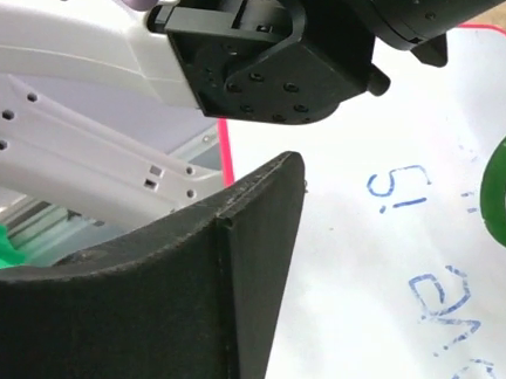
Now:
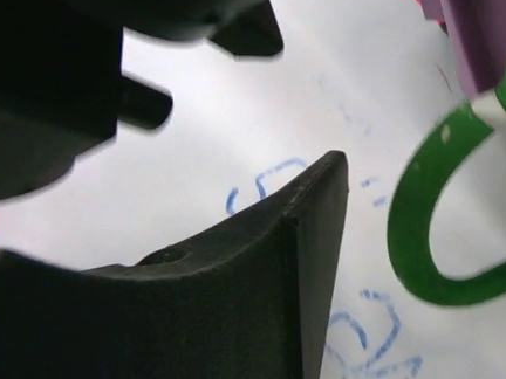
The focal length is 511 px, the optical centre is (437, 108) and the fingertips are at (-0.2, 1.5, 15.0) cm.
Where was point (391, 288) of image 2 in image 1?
[469, 268]
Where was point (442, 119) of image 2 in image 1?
out of view
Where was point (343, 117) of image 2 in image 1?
[459, 146]
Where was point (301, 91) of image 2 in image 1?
[435, 121]
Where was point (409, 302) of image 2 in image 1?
[479, 282]
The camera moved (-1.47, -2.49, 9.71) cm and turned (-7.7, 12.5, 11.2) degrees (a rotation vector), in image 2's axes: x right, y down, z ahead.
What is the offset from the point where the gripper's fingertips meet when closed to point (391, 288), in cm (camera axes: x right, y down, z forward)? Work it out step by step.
Match in image 1: (469, 268)
Lens distortion: small
Without the rotation = (469, 268) rotated by (7.7, -12.5, -11.2) degrees = (381, 198)
Shift in y = 198 - 288 = -90 px
Pixels from centre = 198 - 108 = 90 px
Depth = (focal length · move down - pixels from centre · move ahead) / shift = (511 · (-2.49) - 90 · 9.71) / (-90) = (-1272.39 - 873.9) / (-90) = -2146.29 / (-90) = 23.8 cm
Right of the camera = (x - centre x) · depth / focal length = (391 - 437) · 23.8 / 511 = -2.1 cm
Down from the camera = (y - centre y) · depth / focal length = (288 - 108) · 23.8 / 511 = 8.4 cm
From the fingertips = (right, down, depth) - fingertips = (-2.1, 8.4, 23.8) - (-0.2, 1.5, 15.0) = (-1.9, 6.9, 8.8) cm
If I closed now, would that point be between the fingertips? no
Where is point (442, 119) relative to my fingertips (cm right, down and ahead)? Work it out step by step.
Match in image 1: out of view, so can't triangulate
Depth ≈ 12.8 cm
Right of the camera = (x - centre x) · depth / focal length = (442 - 437) · 12.8 / 511 = 0.1 cm
Down from the camera = (y - centre y) · depth / focal length = (119 - 108) · 12.8 / 511 = 0.3 cm
From the fingertips = (right, down, depth) - fingertips = (0.1, 0.3, 12.8) - (-0.2, 1.5, 15.0) = (0.3, -1.2, -2.2) cm
If I closed now, would that point be between the fingertips? no
